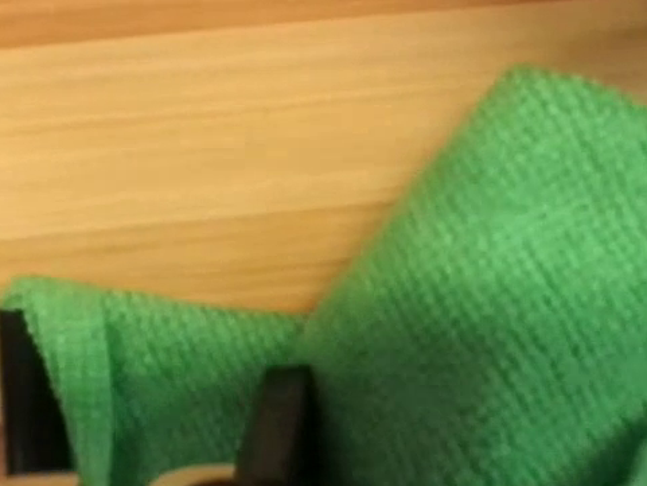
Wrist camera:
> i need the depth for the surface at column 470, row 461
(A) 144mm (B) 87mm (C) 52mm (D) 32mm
A
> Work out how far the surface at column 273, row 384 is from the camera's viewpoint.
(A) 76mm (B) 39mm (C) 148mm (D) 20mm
C
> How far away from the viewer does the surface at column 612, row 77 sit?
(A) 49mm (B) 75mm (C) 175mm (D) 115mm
C
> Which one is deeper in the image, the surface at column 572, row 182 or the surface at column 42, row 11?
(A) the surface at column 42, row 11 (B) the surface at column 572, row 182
A
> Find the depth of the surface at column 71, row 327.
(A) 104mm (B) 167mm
B
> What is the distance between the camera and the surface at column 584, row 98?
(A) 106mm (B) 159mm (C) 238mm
B
